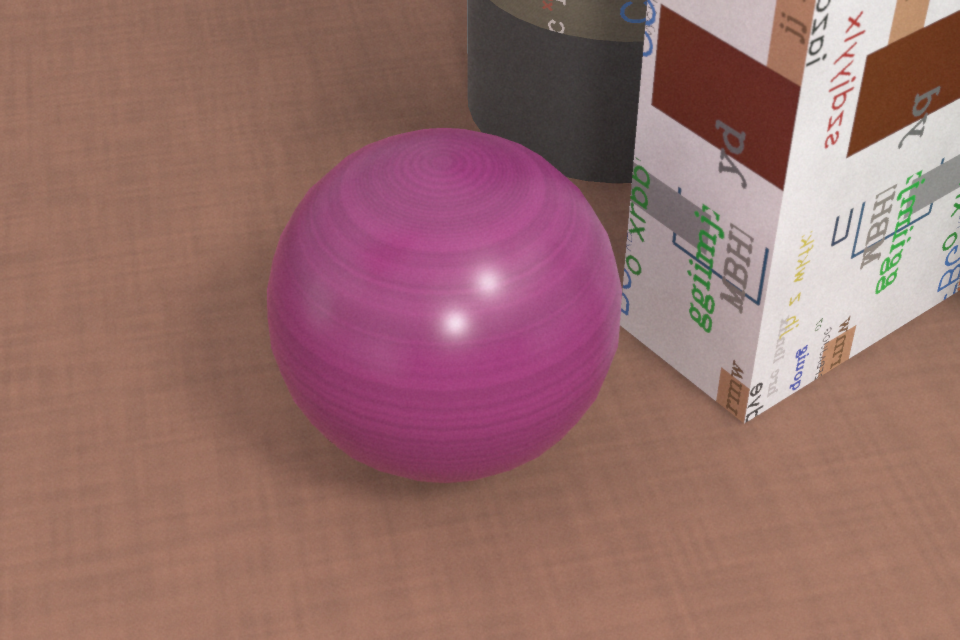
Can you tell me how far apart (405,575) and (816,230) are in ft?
0.329

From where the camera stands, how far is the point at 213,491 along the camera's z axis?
29.8cm

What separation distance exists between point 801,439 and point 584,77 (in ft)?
0.332

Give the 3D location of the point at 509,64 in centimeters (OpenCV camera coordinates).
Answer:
(0.7, -6.1, 36.5)

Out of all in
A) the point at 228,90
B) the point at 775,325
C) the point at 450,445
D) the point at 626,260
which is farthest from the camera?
the point at 228,90

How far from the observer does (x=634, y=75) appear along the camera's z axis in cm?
35.3

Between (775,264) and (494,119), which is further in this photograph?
(494,119)

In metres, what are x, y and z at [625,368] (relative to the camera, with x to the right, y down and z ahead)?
(0.031, 0.010, 0.325)

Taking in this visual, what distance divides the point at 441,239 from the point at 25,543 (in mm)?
102

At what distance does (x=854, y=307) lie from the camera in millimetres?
314

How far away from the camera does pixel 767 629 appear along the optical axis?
274 millimetres

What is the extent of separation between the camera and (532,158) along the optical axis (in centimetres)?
27.7

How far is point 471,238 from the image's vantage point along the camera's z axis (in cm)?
25.8

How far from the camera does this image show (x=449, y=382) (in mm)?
258

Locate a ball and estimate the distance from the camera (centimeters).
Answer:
(444, 305), 25.5 centimeters

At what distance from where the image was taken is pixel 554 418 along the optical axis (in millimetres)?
271

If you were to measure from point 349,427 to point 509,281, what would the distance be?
0.040 meters

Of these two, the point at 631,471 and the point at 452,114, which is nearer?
the point at 631,471
